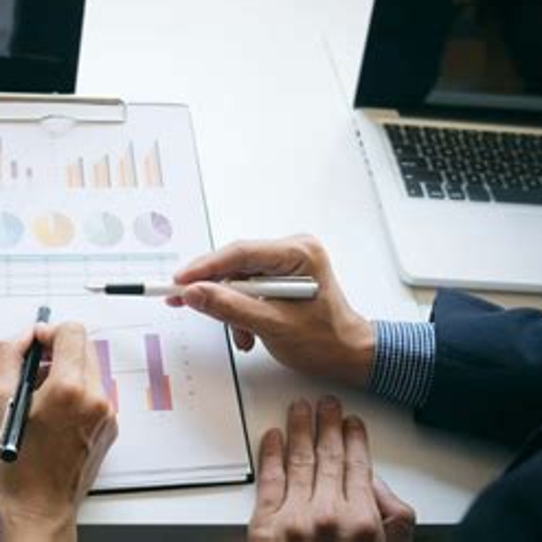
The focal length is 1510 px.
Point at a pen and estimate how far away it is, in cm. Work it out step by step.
Pixel: (240, 286)
Opposite edges: (86, 288), (319, 286)
Size in pixels = √((319 − 86)² + (288 − 286)²) = 233 px
Actual size ≈ 15.0 cm
Distance from the camera = focal length × actual size / size in pixels = 1510 × 15.0 / 233 = 97.2 cm
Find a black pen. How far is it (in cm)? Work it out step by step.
Pixel: (20, 400)
Opposite edges: (3, 461), (47, 308)
Size in pixels = √((47 − 3)² + (461 − 308)²) = 159 px
Actual size ≈ 9.4 cm
Distance from the camera = focal length × actual size / size in pixels = 1510 × 9.4 / 159 = 89.3 cm
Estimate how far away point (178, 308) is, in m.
0.99
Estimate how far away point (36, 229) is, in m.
1.01
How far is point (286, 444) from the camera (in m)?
0.96
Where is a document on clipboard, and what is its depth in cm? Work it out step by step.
Pixel: (47, 249)
Opposite edges: (7, 99), (126, 490)
Size in pixels = √((126 − 7)² + (490 − 99)²) = 409 px
Actual size ≈ 26.9 cm
Distance from the camera = focal length × actual size / size in pixels = 1510 × 26.9 / 409 = 99.3 cm
